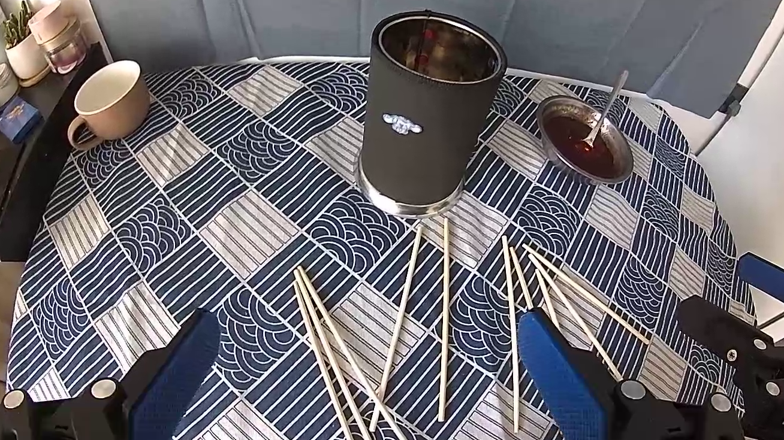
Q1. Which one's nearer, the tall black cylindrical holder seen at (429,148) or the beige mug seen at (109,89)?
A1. the tall black cylindrical holder

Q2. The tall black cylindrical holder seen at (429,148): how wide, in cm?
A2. about 9.5 cm

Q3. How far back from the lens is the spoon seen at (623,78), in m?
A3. about 0.422 m

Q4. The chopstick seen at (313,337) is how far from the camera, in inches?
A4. about 11.4 in

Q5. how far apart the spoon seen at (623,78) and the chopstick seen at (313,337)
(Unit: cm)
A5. about 53.2 cm

